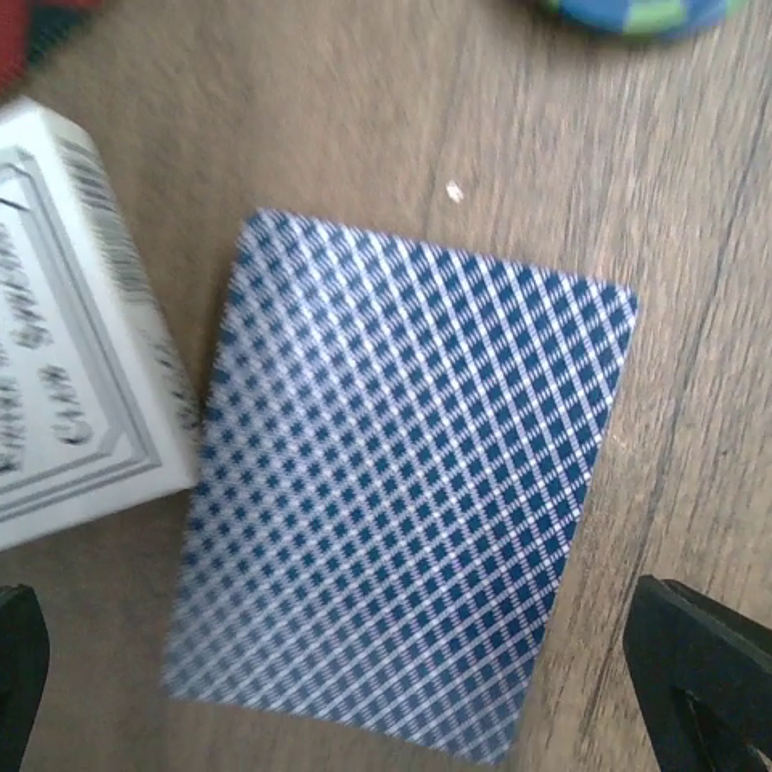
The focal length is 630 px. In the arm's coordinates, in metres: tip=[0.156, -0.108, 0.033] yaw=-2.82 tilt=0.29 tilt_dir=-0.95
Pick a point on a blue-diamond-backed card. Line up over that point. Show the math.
Blue-diamond-backed card: pixel (410, 402)
Going straight down, the gripper lands at: (348, 556)
Error right in the picture ≈ 0.012 m
Error up in the picture ≈ 0.029 m
Picture right, in the arm's axes = (cos(yaw), sin(yaw)) = (cos(-2.82), sin(-2.82)) = (-0.949, -0.316)
Picture up, in the arm's axes = (-sin(yaw), cos(yaw)) = (0.316, -0.949)
Move = error right * picture right + error up * picture up = 0.012 * (-0.949, -0.316) + 0.029 * (0.316, -0.949) = (-0.002, -0.031) m
Goal = tip + move = (0.156, -0.108) + (-0.002, -0.031) = (0.154, -0.139) m
Distance to move = sqrt((-0.002)^2 + (-0.031)^2) = 0.031 m
Lined up already (within 0.02 m)? 0.031 >= 0.02, so no
